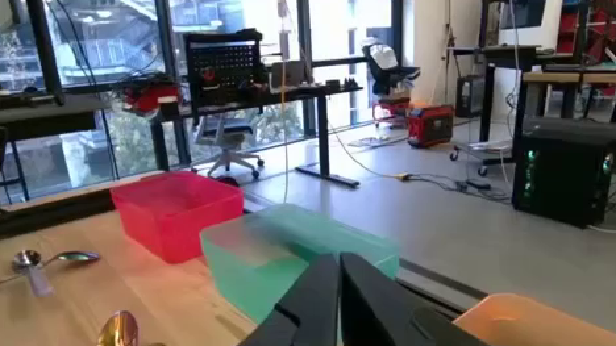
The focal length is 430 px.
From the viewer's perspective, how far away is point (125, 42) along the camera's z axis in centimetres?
319.9

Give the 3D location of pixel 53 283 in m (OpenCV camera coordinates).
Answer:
(-0.304, 0.132, 0.492)

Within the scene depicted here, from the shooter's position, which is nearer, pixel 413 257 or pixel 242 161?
pixel 413 257

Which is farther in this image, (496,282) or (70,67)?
(70,67)

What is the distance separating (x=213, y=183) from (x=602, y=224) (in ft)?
8.84

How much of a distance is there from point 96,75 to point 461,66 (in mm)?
3551

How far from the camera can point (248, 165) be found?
404.0cm

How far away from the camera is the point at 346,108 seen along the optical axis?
4712 millimetres

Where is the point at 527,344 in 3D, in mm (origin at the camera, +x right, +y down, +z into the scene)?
(158, 123, 302)

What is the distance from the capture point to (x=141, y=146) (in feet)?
11.40

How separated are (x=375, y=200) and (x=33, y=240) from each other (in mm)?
2666

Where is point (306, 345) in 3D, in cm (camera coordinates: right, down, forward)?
(0.0, 2.5, 6.0)

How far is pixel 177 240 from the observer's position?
0.52m

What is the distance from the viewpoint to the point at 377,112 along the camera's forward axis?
4784 millimetres

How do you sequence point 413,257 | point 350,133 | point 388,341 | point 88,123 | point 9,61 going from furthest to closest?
1. point 350,133
2. point 9,61
3. point 413,257
4. point 88,123
5. point 388,341

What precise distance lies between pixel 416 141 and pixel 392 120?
0.50 m

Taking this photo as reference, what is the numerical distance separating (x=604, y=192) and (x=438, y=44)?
2502mm

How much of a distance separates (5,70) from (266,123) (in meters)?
2.23

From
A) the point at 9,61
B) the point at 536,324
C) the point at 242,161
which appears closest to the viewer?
the point at 536,324

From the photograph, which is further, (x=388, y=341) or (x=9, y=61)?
(x=9, y=61)

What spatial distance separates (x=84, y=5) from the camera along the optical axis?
3.02m

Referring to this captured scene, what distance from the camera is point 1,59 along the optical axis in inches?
111.03

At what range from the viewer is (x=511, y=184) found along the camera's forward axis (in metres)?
3.24
